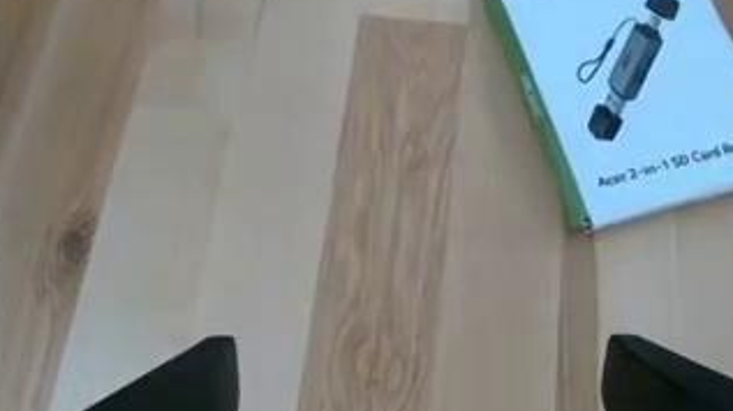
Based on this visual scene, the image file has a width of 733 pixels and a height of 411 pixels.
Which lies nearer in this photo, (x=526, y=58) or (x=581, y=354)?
(x=581, y=354)

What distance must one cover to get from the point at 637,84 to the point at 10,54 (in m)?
0.262

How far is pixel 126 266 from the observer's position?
28.4 cm

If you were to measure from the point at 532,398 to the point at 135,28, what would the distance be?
0.738ft

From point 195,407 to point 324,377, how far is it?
0.616 feet

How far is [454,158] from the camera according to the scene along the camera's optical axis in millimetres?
304

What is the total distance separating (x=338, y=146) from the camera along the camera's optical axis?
1.002ft

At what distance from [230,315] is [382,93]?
112 mm

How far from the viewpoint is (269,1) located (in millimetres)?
334

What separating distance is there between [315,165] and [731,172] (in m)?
0.160

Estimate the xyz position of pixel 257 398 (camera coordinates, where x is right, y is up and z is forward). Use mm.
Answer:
(-39, -69, 265)

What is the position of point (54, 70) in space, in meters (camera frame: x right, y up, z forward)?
(-0.132, 0.057, 0.318)

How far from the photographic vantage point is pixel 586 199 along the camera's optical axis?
28.2 cm

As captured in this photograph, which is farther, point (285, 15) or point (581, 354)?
point (285, 15)

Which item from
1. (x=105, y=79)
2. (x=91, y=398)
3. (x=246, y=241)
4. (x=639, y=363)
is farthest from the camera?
(x=105, y=79)

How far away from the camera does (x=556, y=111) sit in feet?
0.971

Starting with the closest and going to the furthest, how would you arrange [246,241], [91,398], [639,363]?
1. [639,363]
2. [91,398]
3. [246,241]

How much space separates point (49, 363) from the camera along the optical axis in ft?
0.880

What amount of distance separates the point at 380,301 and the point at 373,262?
0.016 m

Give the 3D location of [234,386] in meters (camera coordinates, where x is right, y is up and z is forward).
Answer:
(-0.018, -0.025, 0.102)

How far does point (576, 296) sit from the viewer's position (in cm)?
28.2

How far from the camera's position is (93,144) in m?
0.304
